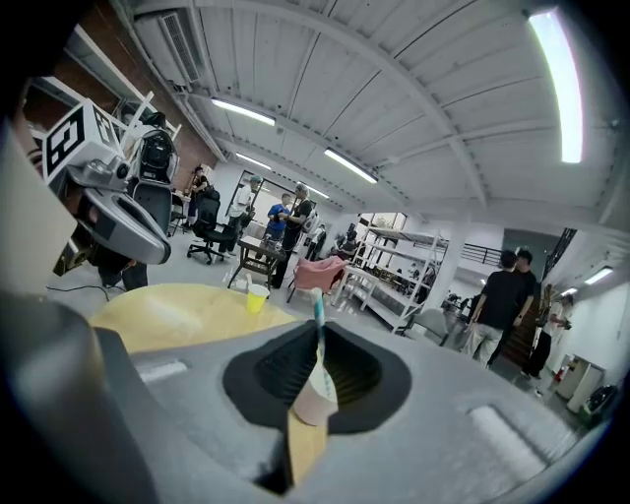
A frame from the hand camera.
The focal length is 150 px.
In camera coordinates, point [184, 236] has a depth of 2.67 m.
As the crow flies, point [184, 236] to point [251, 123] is 3.03 m.
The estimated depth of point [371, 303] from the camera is 3.18 m.
